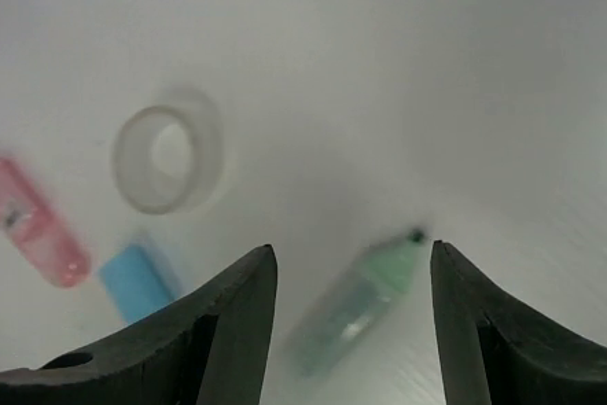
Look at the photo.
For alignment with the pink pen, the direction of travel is left.
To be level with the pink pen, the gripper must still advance 10 cm.
